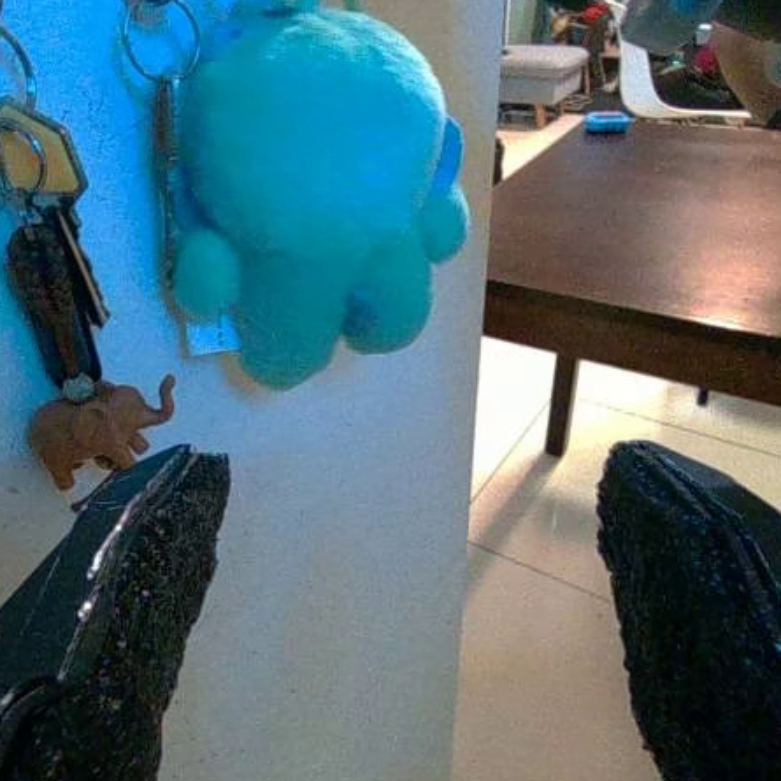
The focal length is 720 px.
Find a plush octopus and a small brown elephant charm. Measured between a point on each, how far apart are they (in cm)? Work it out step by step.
Plush octopus: pixel (311, 193), depth ≈ 16.8 cm
Small brown elephant charm: pixel (100, 427), depth ≈ 15.9 cm
Gap across the image ≈ 7.2 cm
Depth gap = 16.8 - 15.9 = 0.9 cm
Straight-line distance = √(gap across the image² + depth gap²) = √(7.2² + 0.9²) = 7.3 cm
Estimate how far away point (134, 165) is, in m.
0.160
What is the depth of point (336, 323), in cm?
19.4
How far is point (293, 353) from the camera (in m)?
0.196
